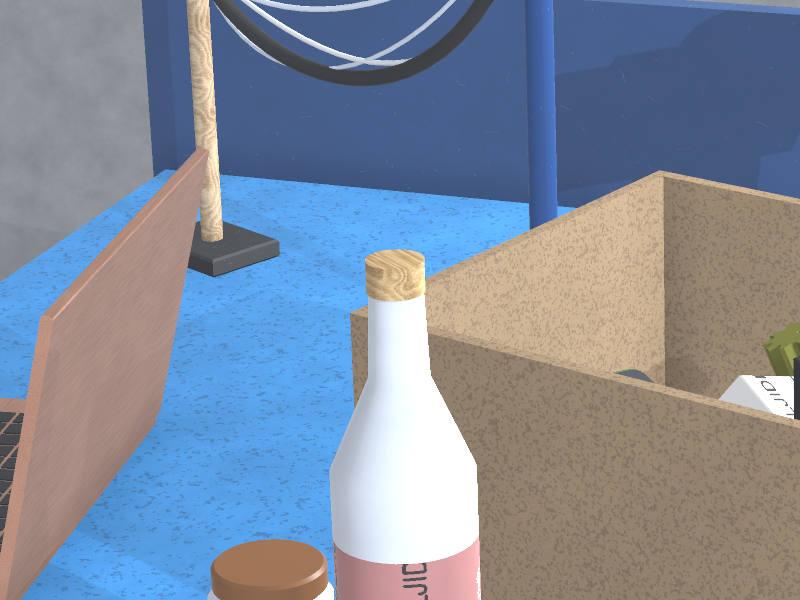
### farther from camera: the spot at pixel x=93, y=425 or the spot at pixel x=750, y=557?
spot at pixel x=93, y=425

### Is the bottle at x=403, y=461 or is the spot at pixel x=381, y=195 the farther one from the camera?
spot at pixel x=381, y=195

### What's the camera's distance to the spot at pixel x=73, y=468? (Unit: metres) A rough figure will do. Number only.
2.0

